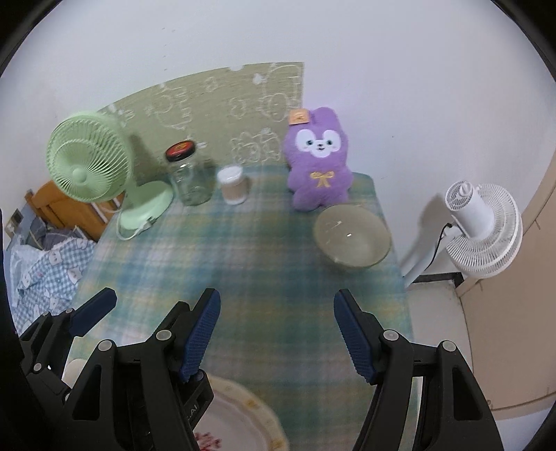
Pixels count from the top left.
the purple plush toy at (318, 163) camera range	38.8 cm
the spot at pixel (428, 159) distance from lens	45.8 cm
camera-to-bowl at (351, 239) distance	35.8 cm
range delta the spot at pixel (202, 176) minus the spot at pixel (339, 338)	15.8 cm
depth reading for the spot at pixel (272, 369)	25.9 cm
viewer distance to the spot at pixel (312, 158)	38.7 cm
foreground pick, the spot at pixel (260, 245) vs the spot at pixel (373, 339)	the spot at pixel (373, 339)
